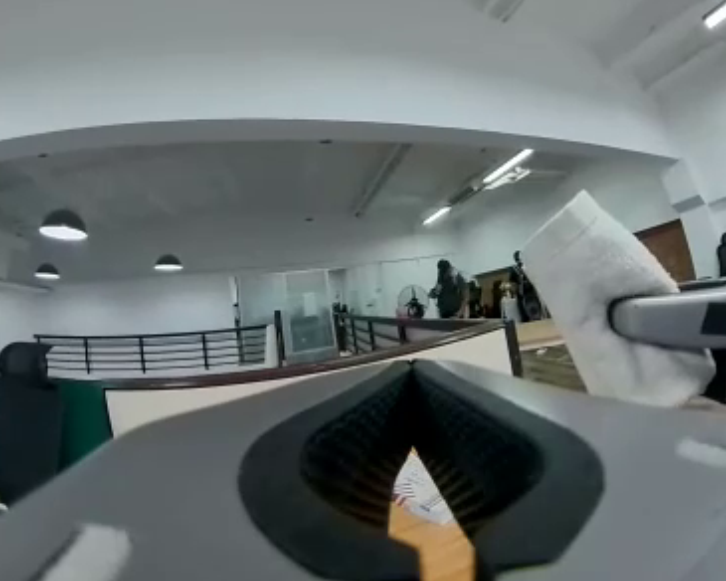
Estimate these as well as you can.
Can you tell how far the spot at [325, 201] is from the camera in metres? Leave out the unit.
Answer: 5.6
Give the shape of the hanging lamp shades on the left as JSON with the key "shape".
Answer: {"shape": "dome"}
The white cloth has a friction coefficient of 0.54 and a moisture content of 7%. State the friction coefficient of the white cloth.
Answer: 0.54
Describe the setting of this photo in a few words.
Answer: A large indoor room, like an office or workshop
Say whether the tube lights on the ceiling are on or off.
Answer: The tube lights on the ceiling are on.
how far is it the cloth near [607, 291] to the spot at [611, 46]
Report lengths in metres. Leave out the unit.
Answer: 4.2
